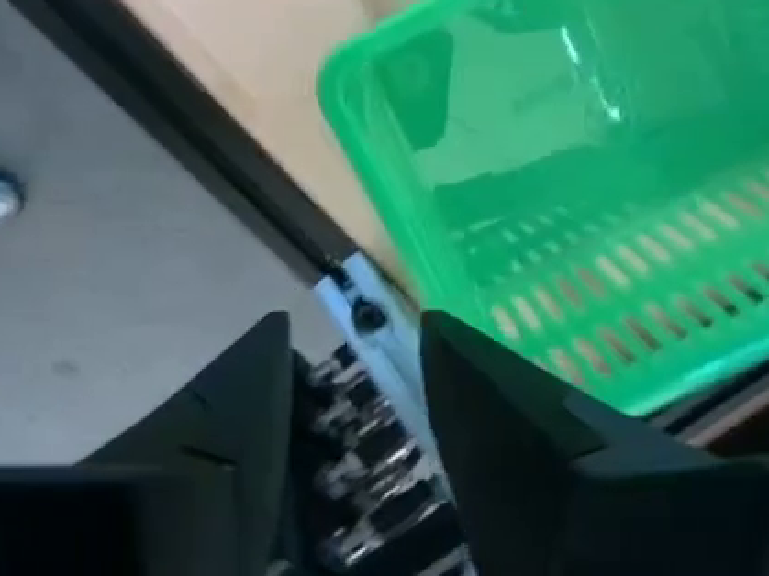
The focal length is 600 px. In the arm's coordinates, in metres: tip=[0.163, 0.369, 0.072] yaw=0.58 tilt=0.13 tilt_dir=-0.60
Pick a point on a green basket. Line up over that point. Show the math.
Green basket: pixel (617, 118)
Going straight down, the gripper lands at: (334, 178)
Gap right in the picture ≈ 0.087 m
Gap up in the picture ≈ 0.017 m
Picture right, in the arm's axes = (cos(yaw), sin(yaw)) = (cos(0.58), sin(0.58)) = (0.836, 0.548)
Picture up, in the arm's axes = (-sin(yaw), cos(yaw)) = (-0.548, 0.836)
Move = gap right × picture right + gap up × picture up = 0.087 × (0.836, 0.548) + 0.017 × (-0.548, 0.836) = (0.063, 0.062) m
Goal = tip + move = (0.163, 0.369) + (0.063, 0.062) = (0.226, 0.431) m
Length of the move = √(0.063² + 0.062²) = 0.088 m
Lined up before the move (within 0.02 m)? 0.088 ≥ 0.02, so no
